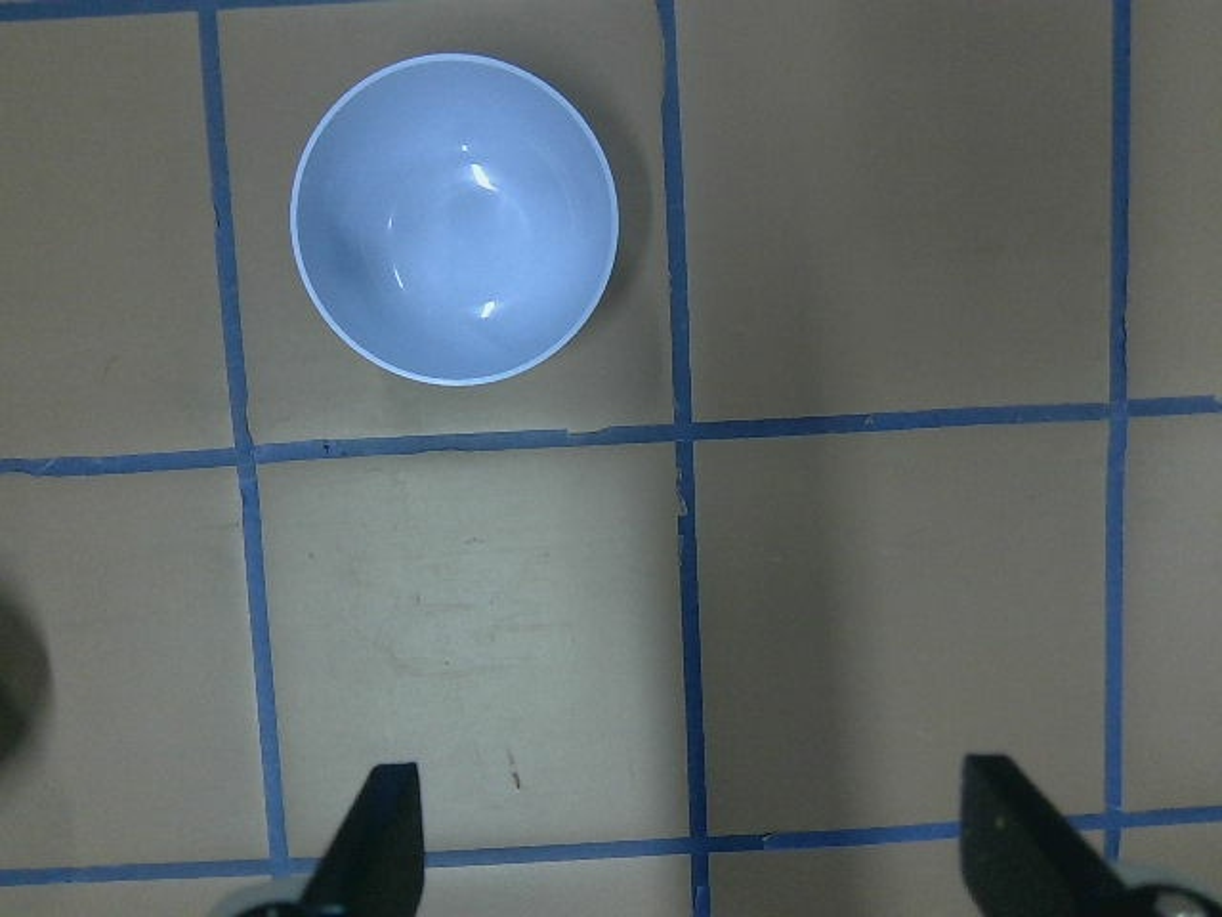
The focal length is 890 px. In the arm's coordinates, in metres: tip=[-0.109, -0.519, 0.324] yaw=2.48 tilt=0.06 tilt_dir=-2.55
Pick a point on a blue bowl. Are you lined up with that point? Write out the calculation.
Blue bowl: pixel (455, 218)
Going straight down, the gripper lands at: (632, 533)
Error right in the image ≈ -0.089 m
Error up in the image ≈ 0.171 m
Image right, in the arm's axes = (cos(yaw), sin(yaw)) = (cos(2.48), sin(2.48)) = (-0.789, 0.614)
Image up, in the arm's axes = (-sin(yaw), cos(yaw)) = (-0.614, -0.789)
Move = error right · image right + error up · image up = -0.089 · (-0.789, 0.614) + 0.171 · (-0.614, -0.789) = (-0.035, -0.190) m
Goal = tip + move = (-0.109, -0.519) + (-0.035, -0.190) = (-0.144, -0.709) m
Distance to move = √((-0.035)² + (-0.190)²) = 0.193 m
Lined up (within 0.02 m)? 0.193 ≥ 0.02, so no
